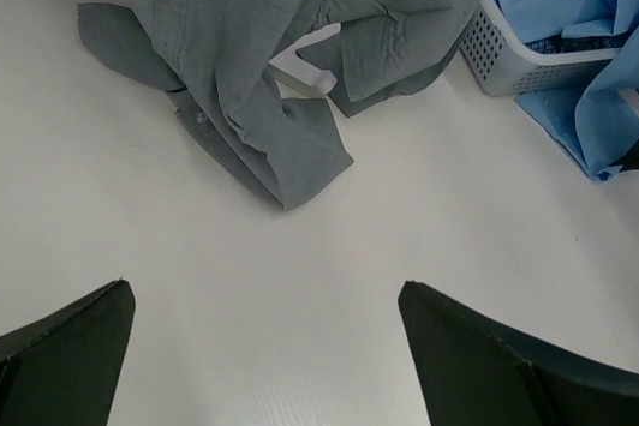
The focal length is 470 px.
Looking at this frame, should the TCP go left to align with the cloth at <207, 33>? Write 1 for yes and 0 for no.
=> 1
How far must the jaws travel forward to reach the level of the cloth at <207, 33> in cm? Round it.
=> 32 centimeters
